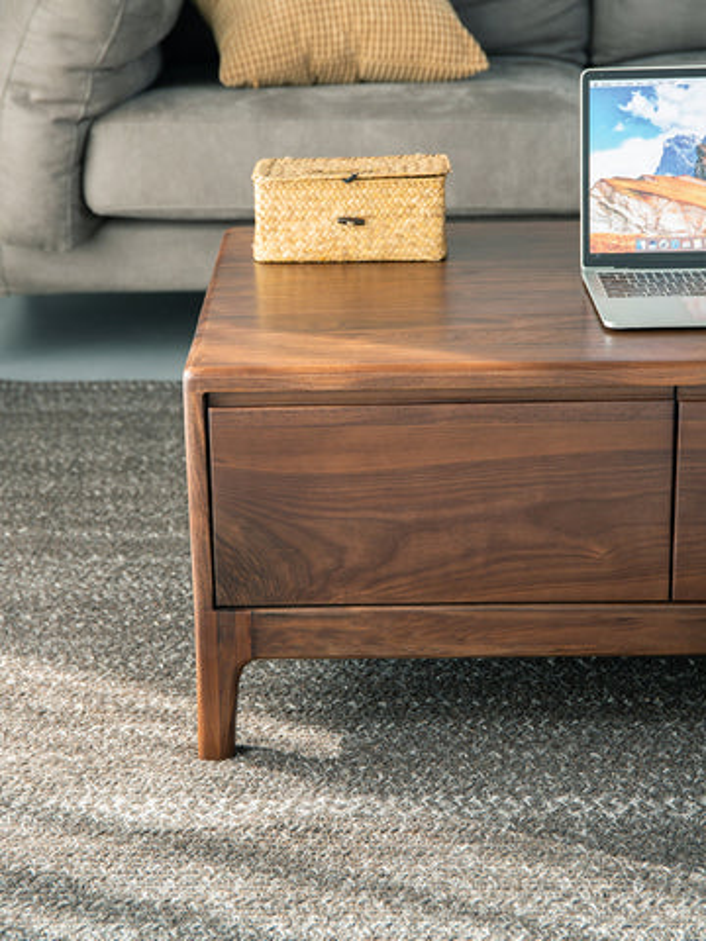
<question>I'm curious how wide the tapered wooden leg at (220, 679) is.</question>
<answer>It measures about 0.04 meters.</answer>
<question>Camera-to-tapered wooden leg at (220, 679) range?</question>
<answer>About 1.93 meters from the camera.</answer>
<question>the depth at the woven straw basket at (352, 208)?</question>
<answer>2.14 meters or so.</answer>
